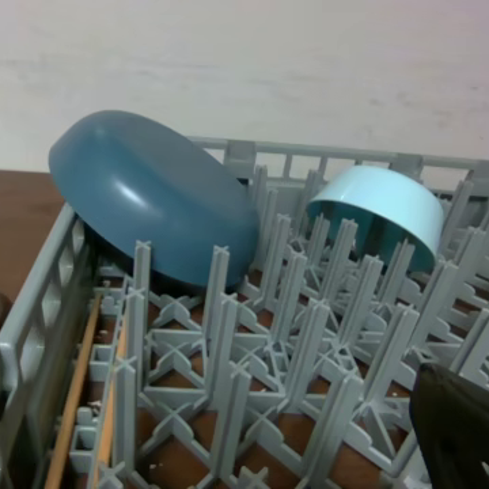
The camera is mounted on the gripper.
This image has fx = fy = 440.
[request] fingers to the light-blue bowl at pixel (x=371, y=196) how far
Options: 12 inches | 6 inches
[reply] 12 inches
